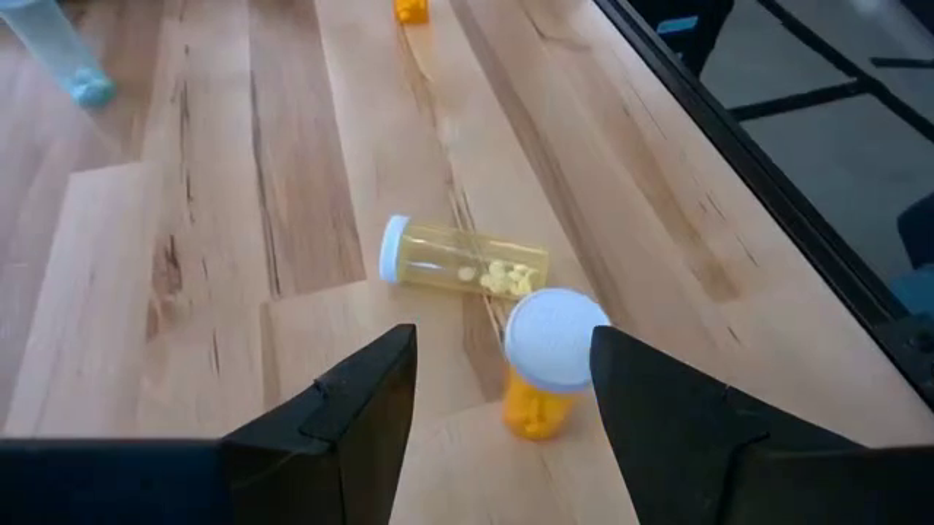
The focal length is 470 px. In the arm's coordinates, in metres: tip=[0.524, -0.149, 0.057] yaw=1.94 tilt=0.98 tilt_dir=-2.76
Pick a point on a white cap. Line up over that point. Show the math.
White cap: at (550, 363)
Spot straight below the gripper: (513, 357)
Error right in the picture ≈ 0.009 m
Error up in the picture ≈ -0.002 m
Picture right, in the arm's axes = (cos(yaw), sin(yaw)) = (cos(1.94), sin(1.94)) = (-0.361, 0.933)
Picture up, in the arm's axes = (-sin(yaw), cos(yaw)) = (-0.933, -0.361)
Move = error right · picture right + error up · picture up = 0.009 · (-0.361, 0.933) + (-0.002) · (-0.933, -0.361) = (-0.001, 0.009) m
Goal = tip + move = (0.524, -0.149) + (-0.001, 0.009) = (0.523, -0.140) m
Distance to move = √((-0.001)² + 0.009²) = 0.009 m
Lined up to begin with (within 0.02 m)? 0.009 < 0.02, so yes
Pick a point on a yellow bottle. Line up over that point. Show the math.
Yellow bottle: at (460, 263)
Spot straight below the gripper: (513, 357)
Error right in the picture ≈ -0.016 m
Error up in the picture ≈ 0.067 m
Picture right, in the arm's axes = (cos(yaw), sin(yaw)) = (cos(1.94), sin(1.94)) = (-0.361, 0.933)
Picture up, in the arm's axes = (-sin(yaw), cos(yaw)) = (-0.933, -0.361)
Move = error right · picture right + error up · picture up = -0.016 · (-0.361, 0.933) + 0.067 · (-0.933, -0.361) = (-0.057, -0.039) m
Goal = tip + move = (0.524, -0.149) + (-0.057, -0.039) = (0.467, -0.188) m
Distance to move = √((-0.057)² + (-0.039)²) = 0.069 m
Lined up to begin with (within 0.02 m)? 0.069 ≥ 0.02, so no
